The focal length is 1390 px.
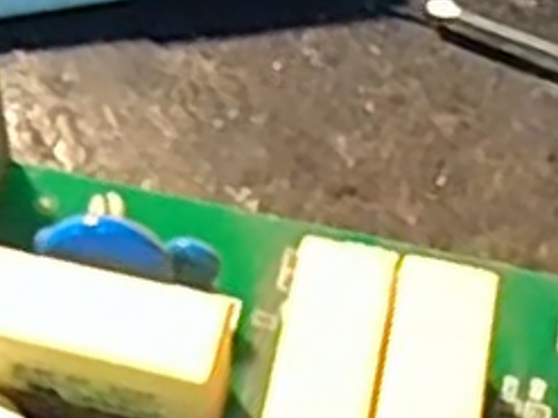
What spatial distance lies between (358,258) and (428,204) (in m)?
0.10

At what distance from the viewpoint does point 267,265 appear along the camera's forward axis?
6.36 inches

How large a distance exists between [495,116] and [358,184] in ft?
0.09

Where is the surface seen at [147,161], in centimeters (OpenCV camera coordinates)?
(-2.2, -0.8, 23.7)

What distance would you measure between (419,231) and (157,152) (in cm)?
4.6

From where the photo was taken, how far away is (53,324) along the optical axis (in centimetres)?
13.5

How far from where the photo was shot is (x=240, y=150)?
9.42 inches

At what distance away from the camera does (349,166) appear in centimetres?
24.0

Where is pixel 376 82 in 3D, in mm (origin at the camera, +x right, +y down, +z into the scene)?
(17, -23, 249)

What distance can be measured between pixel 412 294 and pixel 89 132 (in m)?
0.11

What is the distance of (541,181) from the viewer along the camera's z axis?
239mm

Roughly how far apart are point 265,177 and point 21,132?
43mm

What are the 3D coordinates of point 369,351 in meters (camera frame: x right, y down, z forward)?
(0.009, 0.014, 0.136)

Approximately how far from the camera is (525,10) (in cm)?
25.8

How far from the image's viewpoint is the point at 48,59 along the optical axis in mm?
248

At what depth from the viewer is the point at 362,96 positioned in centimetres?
24.8

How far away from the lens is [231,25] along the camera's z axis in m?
0.25

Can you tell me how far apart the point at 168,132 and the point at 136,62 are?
0.02 meters
